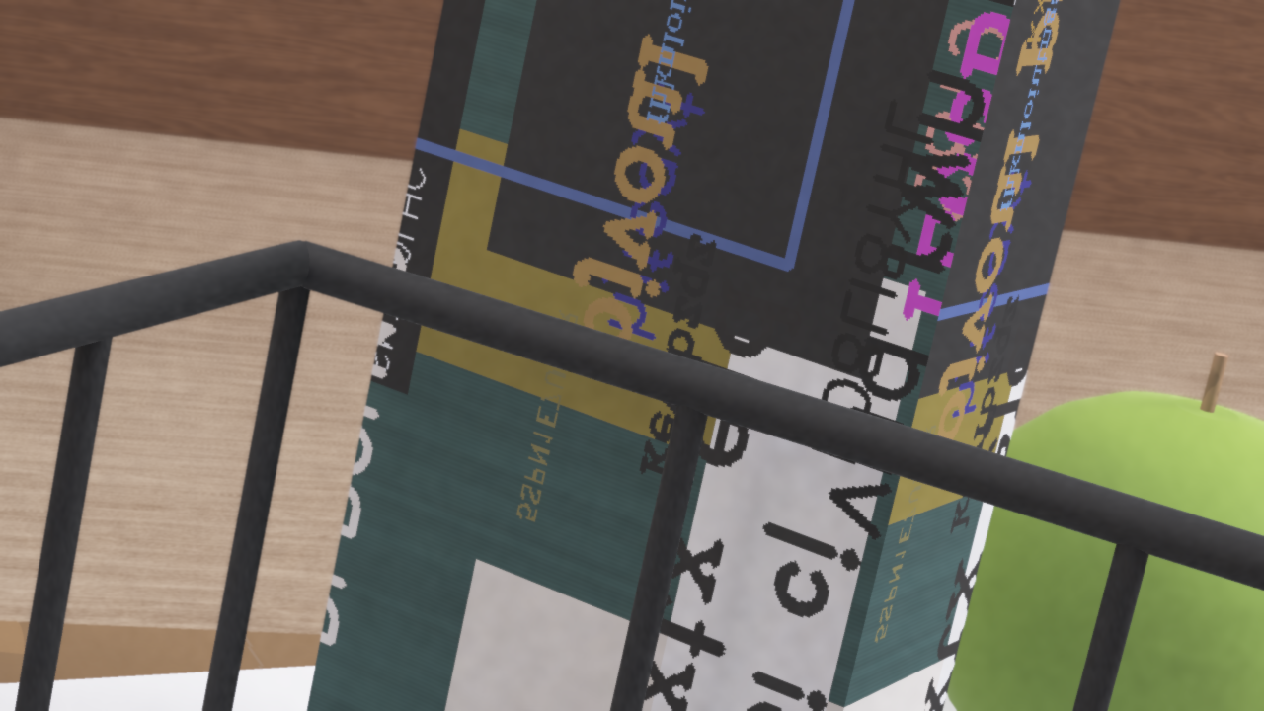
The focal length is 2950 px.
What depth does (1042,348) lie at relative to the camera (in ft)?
12.761

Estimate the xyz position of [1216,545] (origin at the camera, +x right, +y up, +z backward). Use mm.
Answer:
(70, -23, -355)

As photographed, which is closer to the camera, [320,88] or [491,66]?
[491,66]

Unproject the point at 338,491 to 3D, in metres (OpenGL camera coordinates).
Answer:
(-0.268, -0.124, -2.693)

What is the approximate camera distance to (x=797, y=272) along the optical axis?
39.6 cm

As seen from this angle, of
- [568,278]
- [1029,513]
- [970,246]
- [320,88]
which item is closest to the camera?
[1029,513]

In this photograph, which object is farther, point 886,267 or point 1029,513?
point 886,267

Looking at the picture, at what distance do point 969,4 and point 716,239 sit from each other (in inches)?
1.92

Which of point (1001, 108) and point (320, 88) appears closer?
point (1001, 108)

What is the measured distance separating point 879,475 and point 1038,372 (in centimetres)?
338.7

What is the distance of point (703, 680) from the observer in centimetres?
41.0

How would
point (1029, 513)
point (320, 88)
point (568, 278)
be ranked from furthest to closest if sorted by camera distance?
point (320, 88) > point (568, 278) > point (1029, 513)

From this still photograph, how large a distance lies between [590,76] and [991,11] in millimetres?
61

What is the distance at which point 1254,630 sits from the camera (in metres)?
0.481

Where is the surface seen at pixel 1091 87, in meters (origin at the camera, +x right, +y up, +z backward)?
(0.064, 0.037, -0.408)

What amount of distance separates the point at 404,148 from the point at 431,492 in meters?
3.796

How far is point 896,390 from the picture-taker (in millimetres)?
390

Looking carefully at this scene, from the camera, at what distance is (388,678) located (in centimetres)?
43.8

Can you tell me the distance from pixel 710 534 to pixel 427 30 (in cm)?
379.5

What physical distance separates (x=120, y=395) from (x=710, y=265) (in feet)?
8.163

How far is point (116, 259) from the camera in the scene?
333.4cm

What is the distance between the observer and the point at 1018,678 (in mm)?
493

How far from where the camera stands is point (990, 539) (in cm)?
49.9
